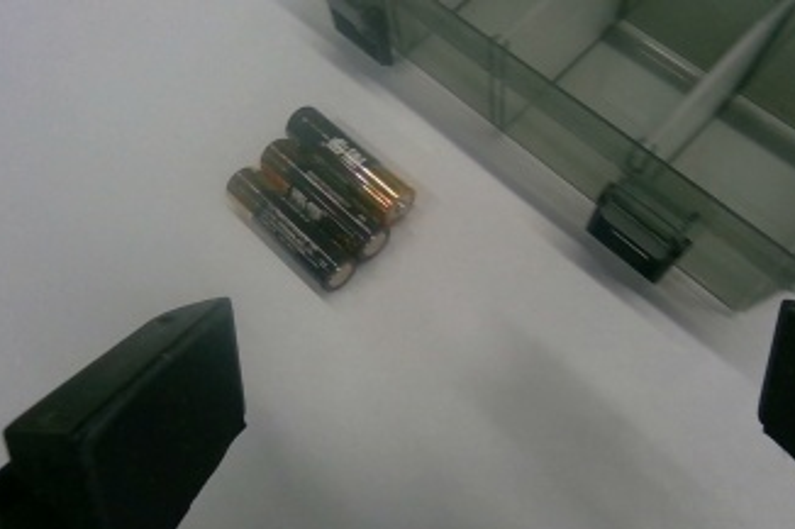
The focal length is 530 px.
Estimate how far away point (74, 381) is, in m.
0.065
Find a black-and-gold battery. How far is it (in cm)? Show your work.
Pixel: (327, 205)
Edges: (265, 149), (379, 248)
Size in the image = sqrt((379 - 265)^2 + (248 - 149)^2) = 151 px
Physical size ≈ 5.0 cm
Depth = focal length * physical size / size in the image = 530 * 5.0 / 151 = 17.5 cm
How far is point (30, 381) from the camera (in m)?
0.169
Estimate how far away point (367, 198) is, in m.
0.164
